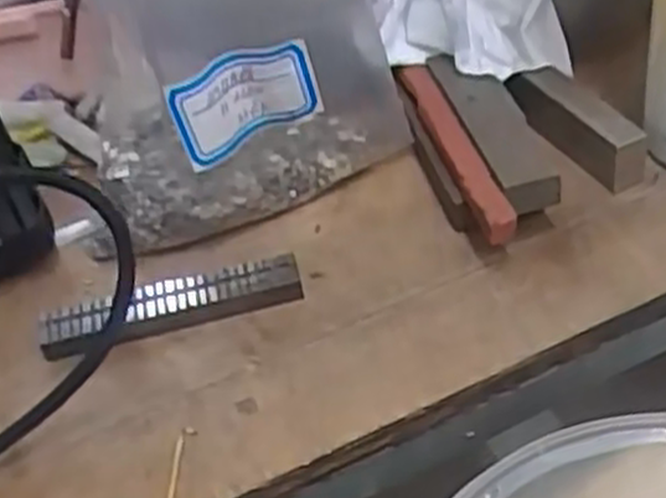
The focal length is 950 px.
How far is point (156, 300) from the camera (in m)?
0.356
